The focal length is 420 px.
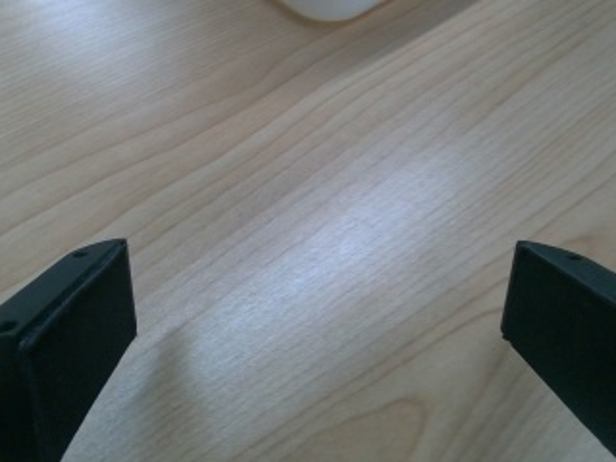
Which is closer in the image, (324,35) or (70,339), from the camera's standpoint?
(70,339)

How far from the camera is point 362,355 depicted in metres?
0.119

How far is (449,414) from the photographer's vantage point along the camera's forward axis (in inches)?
4.41

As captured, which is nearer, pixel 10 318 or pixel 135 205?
pixel 10 318

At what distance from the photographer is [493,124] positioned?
0.541ft

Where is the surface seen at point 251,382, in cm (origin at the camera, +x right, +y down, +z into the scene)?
(-1.6, 4.2, 11.4)

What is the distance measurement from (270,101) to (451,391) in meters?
0.121

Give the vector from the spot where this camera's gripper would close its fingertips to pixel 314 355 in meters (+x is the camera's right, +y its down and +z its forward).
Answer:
(-0.001, 0.028, 0.004)

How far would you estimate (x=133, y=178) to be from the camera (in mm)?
146

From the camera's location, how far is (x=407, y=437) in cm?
10.9

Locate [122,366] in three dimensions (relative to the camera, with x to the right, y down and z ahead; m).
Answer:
(-0.052, 0.038, 0.114)

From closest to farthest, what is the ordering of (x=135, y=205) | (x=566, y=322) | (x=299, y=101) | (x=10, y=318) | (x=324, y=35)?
1. (x=10, y=318)
2. (x=566, y=322)
3. (x=135, y=205)
4. (x=299, y=101)
5. (x=324, y=35)

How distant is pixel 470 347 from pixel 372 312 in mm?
29

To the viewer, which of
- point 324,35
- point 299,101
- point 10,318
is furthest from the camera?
point 324,35

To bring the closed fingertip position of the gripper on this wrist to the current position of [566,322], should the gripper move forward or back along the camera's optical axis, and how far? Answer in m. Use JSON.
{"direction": "back", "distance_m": 0.033}

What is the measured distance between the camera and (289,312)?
124 millimetres

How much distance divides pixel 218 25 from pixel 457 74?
0.353ft

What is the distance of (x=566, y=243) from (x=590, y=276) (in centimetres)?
6.9

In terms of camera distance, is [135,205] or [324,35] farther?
[324,35]

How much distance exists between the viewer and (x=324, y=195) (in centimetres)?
14.5

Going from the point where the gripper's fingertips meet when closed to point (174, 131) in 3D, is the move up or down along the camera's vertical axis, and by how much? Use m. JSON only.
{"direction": "up", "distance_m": 0.045}

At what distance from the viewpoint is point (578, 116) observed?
169 mm

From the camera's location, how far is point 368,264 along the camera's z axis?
0.436ft

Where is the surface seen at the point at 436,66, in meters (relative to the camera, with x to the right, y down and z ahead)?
(0.054, -0.070, 0.181)

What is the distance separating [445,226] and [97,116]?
136mm

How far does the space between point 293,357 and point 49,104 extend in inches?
5.47

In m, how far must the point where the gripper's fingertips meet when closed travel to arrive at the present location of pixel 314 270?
0.018
